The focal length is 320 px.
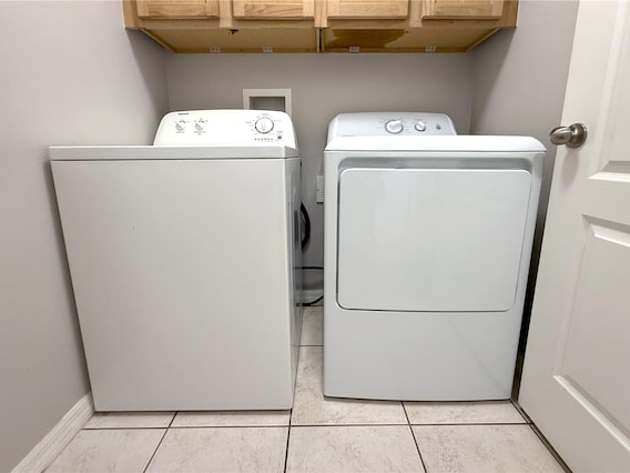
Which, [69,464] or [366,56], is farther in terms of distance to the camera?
[366,56]

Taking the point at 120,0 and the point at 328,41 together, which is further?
the point at 328,41

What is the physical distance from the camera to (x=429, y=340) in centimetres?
105

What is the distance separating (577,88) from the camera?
798 millimetres

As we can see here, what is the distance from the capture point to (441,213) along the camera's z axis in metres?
0.94

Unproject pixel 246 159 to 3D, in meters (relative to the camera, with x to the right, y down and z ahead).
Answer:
(-0.18, -0.21, 0.86)

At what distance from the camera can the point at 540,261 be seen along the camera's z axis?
3.10 ft

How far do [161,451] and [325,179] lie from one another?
95 centimetres

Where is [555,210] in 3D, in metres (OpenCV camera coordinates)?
(0.68, -0.07, 0.88)

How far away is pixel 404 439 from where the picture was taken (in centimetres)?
99

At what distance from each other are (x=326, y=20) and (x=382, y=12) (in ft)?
0.73

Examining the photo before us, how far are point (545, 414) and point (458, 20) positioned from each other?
145 cm

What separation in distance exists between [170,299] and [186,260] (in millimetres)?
142

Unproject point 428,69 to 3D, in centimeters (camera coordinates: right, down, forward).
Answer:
(60, -87, 164)

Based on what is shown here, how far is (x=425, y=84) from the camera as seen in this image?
166 cm

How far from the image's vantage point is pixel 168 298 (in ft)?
3.20

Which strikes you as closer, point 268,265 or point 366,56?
point 268,265

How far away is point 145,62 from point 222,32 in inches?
15.2

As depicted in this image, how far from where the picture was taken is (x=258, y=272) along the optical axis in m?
0.94

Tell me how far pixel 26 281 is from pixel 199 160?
0.55 meters

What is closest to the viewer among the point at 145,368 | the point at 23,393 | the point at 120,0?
the point at 23,393

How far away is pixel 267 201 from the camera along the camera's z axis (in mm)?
882

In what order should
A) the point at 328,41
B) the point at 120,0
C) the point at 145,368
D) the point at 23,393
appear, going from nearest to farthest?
1. the point at 23,393
2. the point at 145,368
3. the point at 120,0
4. the point at 328,41
